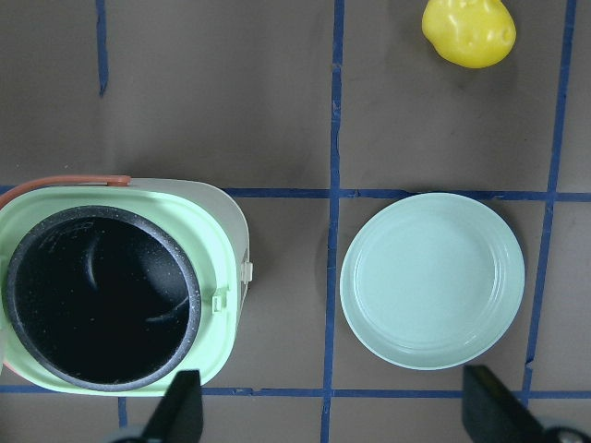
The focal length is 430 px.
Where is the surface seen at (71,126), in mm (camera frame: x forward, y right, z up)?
(455, -245, 98)

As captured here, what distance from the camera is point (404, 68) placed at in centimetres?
44.5

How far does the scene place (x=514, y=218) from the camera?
18.64 inches

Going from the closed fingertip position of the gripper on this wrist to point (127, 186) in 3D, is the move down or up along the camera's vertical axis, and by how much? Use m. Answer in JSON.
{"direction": "up", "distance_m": 0.085}

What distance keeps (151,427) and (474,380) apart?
0.098 meters

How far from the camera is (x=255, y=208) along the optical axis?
0.471m

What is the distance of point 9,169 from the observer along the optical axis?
46.2 cm

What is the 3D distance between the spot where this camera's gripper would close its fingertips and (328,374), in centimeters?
37.0

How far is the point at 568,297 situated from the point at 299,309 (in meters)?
0.310

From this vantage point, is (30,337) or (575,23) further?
(575,23)

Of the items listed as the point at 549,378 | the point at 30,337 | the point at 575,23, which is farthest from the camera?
the point at 549,378

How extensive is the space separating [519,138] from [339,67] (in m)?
0.208

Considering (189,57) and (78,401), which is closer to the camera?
(189,57)

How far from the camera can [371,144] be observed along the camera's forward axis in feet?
1.507

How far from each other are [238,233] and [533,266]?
1.105 feet

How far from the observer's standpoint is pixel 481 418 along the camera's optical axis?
0.434 ft

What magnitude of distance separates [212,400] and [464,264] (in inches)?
13.19

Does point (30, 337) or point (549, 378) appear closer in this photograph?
point (30, 337)

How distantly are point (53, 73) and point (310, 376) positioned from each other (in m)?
0.439

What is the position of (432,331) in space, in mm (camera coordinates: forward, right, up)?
(489, 151, -130)

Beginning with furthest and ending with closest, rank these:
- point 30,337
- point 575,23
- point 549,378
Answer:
point 549,378 → point 575,23 → point 30,337

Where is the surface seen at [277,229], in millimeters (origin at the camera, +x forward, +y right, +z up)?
(476, -26, -12)

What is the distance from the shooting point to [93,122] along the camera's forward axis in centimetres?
45.4

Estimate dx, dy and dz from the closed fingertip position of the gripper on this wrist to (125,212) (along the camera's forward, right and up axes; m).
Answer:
(0.125, -0.128, 0.064)

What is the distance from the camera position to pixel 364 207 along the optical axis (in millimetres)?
472

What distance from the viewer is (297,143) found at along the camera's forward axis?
1.506 feet

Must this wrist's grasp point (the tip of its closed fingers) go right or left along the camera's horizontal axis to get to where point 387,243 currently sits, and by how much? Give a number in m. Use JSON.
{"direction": "right", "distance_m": 0.084}
